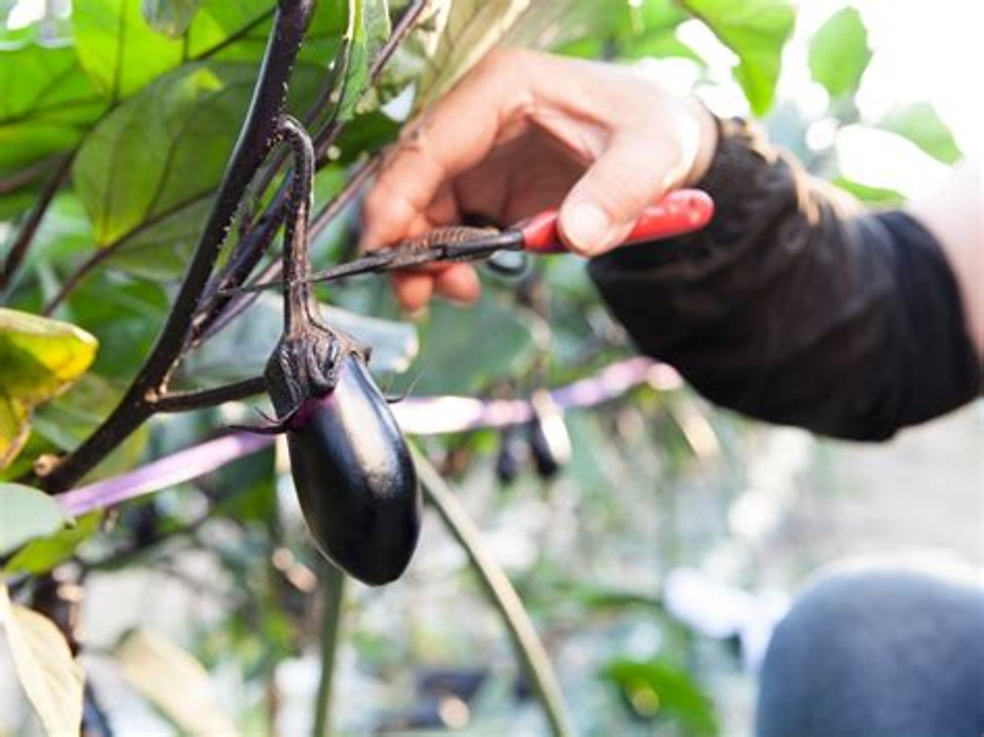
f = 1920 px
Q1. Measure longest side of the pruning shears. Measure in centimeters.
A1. 18.8 cm

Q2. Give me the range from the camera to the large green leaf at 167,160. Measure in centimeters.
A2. 74.6 cm

